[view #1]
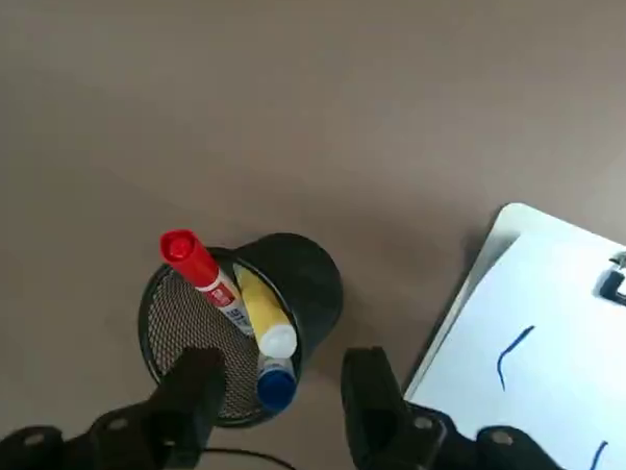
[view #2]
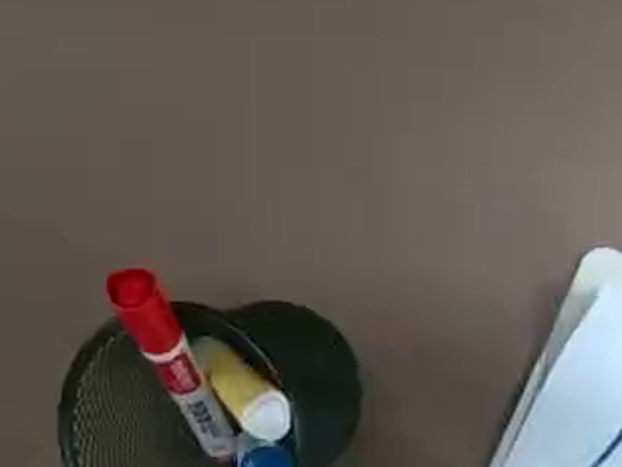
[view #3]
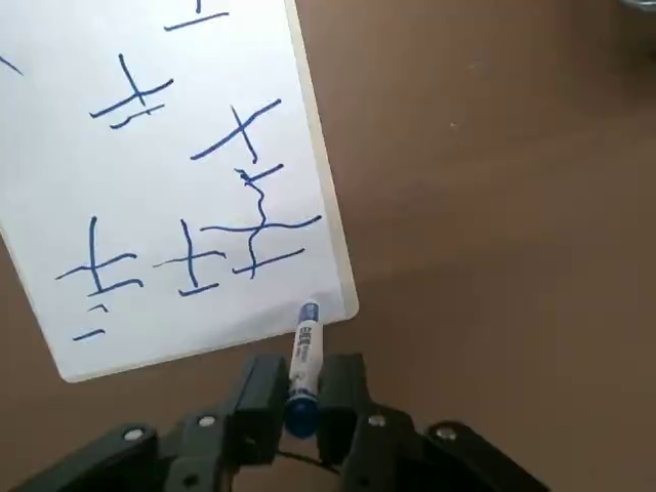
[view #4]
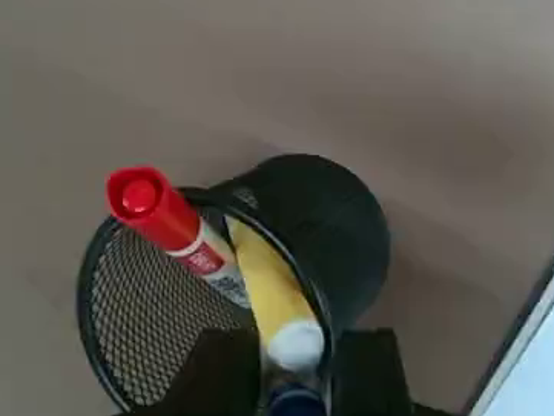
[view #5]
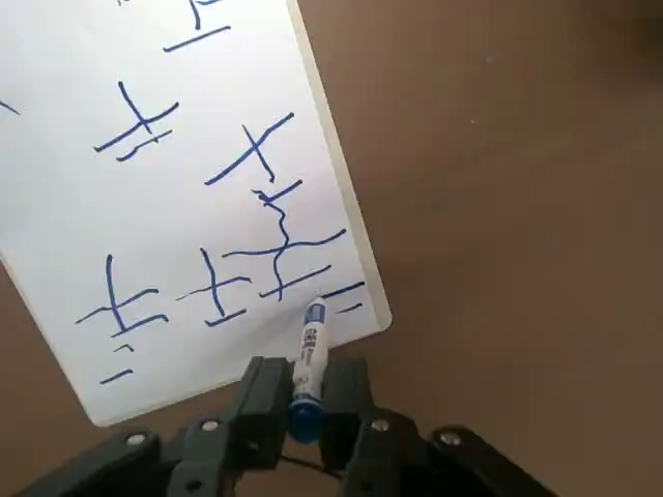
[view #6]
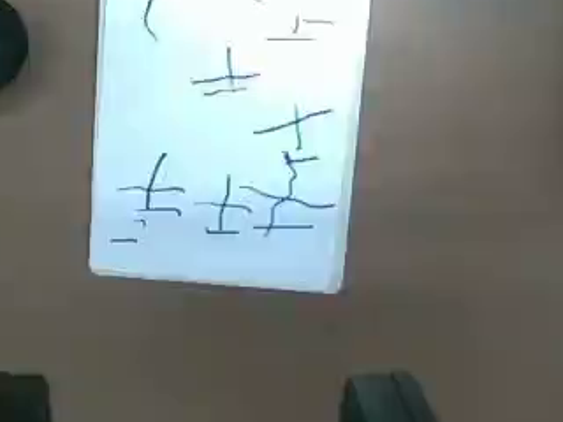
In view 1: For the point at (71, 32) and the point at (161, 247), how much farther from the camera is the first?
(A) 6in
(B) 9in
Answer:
A
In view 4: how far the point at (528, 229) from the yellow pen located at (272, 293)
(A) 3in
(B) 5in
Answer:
B
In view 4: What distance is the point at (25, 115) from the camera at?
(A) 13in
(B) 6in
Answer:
A
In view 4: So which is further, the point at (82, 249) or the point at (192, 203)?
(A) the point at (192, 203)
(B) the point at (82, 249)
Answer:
B
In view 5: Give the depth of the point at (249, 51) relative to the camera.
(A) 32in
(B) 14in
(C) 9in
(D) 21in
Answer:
C
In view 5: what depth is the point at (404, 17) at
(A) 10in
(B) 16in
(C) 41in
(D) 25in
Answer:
A
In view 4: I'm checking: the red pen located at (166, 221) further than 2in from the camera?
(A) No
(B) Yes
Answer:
B
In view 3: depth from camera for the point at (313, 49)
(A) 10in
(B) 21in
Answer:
A
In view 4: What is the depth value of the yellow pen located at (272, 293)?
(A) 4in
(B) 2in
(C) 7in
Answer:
C
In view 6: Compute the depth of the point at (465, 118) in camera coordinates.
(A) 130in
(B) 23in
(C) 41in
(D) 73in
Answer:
B
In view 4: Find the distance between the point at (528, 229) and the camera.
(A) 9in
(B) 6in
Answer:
A
